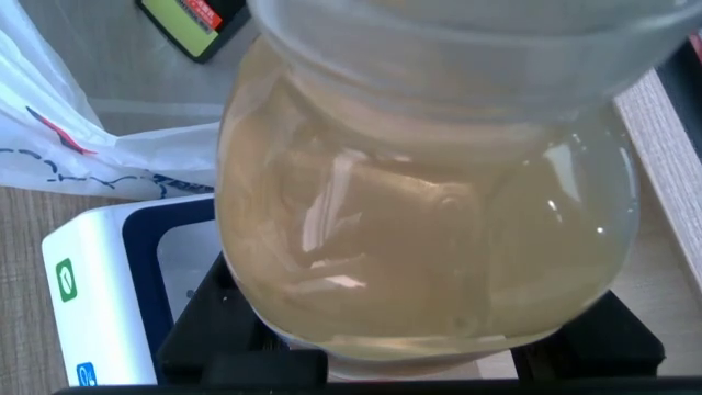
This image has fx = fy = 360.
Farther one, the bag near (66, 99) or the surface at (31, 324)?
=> The surface at (31, 324)
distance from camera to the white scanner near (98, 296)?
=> 14.7 cm
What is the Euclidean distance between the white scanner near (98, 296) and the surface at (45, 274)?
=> 4.7 cm
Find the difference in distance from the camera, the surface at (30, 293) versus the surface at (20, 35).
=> 4.1 cm
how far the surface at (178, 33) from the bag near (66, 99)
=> 14.6 cm
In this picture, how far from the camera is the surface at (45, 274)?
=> 16.9 cm
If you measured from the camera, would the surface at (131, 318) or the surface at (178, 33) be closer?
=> The surface at (131, 318)
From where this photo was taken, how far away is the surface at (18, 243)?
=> 16.6 cm
